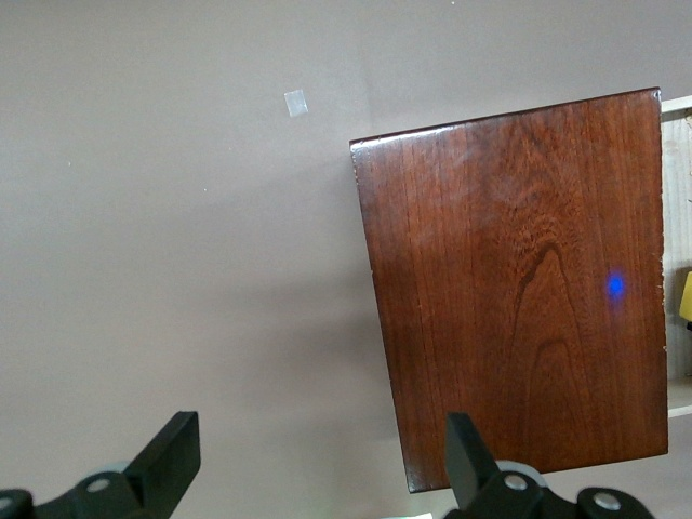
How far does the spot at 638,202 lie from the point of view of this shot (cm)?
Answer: 35.7 cm or so.
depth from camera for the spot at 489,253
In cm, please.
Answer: Close to 36.6 cm.
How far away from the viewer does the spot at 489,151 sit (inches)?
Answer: Close to 13.8 in.
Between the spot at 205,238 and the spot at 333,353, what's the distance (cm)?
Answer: Roughly 24.2 cm.
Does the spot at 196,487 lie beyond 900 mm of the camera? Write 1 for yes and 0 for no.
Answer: 0
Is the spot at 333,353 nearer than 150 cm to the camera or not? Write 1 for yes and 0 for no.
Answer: 1
